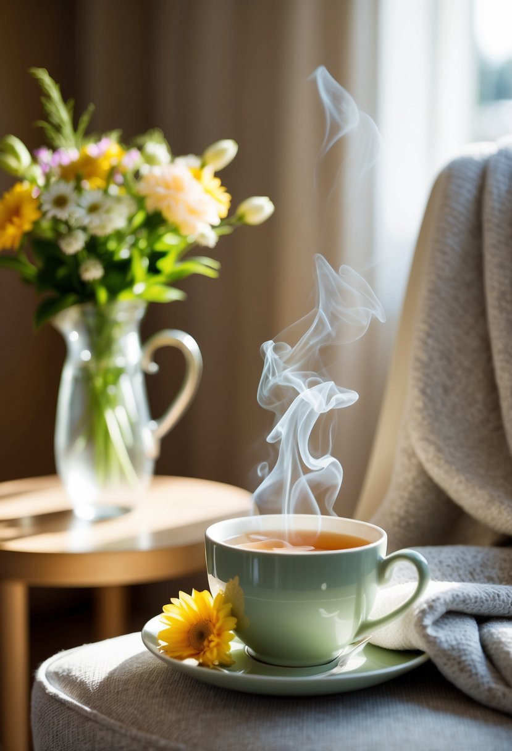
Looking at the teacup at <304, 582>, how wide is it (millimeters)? Best guess: 85 mm.
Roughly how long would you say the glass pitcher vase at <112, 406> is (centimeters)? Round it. 20 cm, roughly.
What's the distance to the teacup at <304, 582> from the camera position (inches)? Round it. It's about 27 in away.
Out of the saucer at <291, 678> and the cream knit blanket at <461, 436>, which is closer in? Closer: the saucer
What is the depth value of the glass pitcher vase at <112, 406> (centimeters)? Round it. Around 115 cm.
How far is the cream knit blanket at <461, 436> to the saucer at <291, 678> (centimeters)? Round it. approx 36 cm
